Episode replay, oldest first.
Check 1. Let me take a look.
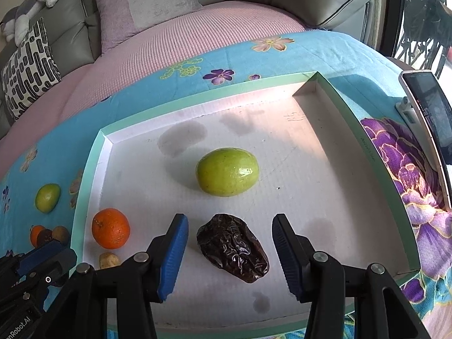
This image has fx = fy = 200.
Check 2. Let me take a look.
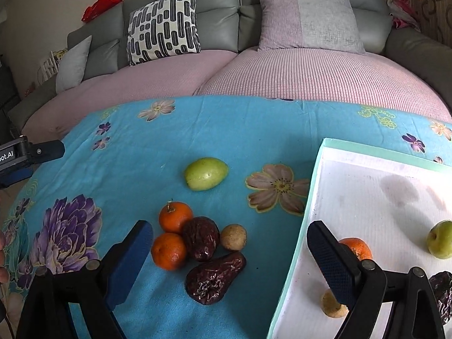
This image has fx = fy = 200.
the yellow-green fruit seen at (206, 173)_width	2 inches.
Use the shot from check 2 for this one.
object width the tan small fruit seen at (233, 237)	1 inch.
